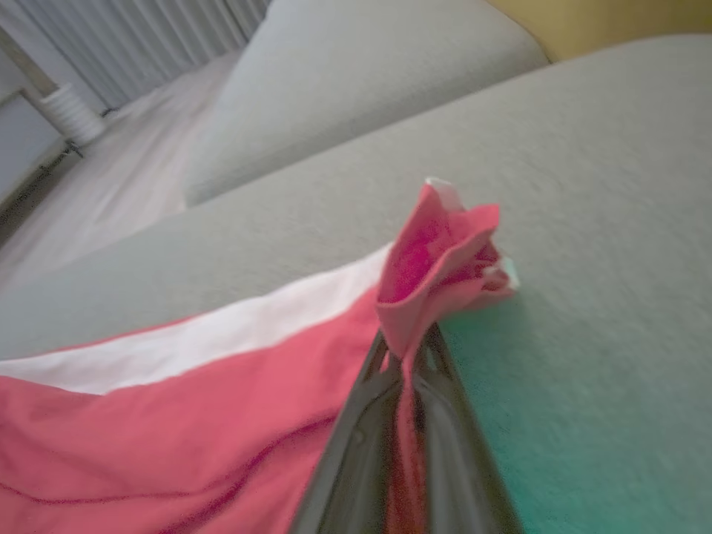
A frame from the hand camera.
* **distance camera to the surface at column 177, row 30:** 3228 millimeters.
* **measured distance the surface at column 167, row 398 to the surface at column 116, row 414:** 25 millimeters.
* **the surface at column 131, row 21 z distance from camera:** 3190 millimeters.
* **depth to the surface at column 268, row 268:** 239 millimeters.
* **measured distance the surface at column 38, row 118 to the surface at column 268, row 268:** 3109 millimeters.
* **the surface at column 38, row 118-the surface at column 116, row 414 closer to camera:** The surface at column 116, row 414.
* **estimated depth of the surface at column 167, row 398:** 154 millimeters.
